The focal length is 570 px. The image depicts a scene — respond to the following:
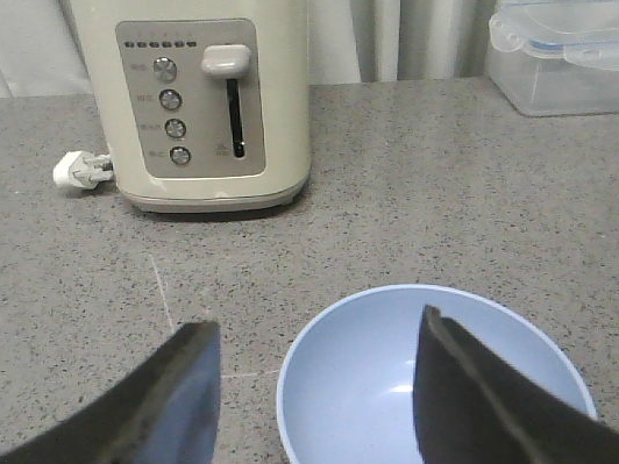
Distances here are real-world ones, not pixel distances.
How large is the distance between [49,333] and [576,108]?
1.650 feet

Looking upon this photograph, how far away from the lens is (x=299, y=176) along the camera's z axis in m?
0.429

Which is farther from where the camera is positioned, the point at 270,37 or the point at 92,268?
the point at 92,268

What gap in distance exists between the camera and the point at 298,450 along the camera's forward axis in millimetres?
243

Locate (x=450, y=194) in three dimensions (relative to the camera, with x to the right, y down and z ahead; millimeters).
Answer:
(115, -30, 461)

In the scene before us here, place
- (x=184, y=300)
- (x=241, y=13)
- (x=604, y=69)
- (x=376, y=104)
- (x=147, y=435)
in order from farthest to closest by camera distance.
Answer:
1. (x=376, y=104)
2. (x=604, y=69)
3. (x=184, y=300)
4. (x=241, y=13)
5. (x=147, y=435)

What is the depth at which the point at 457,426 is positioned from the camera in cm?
9.5

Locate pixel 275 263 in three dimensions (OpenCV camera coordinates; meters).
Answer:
(-0.024, 0.022, 0.399)

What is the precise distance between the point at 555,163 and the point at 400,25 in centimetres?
24.0

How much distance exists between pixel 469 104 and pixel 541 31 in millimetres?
94

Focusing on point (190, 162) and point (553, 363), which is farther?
point (190, 162)

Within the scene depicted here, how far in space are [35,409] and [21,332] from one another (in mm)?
64

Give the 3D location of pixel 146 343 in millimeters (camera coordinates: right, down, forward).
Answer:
(-98, 67, 344)

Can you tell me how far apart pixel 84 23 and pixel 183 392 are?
0.318m

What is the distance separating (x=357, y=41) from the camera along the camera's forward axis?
2.060 ft

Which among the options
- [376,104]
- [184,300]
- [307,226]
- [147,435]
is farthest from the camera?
[376,104]

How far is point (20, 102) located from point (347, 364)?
506 mm

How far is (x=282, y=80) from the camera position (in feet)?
1.216

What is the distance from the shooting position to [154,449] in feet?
0.261

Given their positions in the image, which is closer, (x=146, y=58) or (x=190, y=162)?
(x=146, y=58)

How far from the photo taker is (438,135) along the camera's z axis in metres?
0.541

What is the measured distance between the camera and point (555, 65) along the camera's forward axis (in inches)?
20.77

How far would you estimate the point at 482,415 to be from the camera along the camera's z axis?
86 millimetres
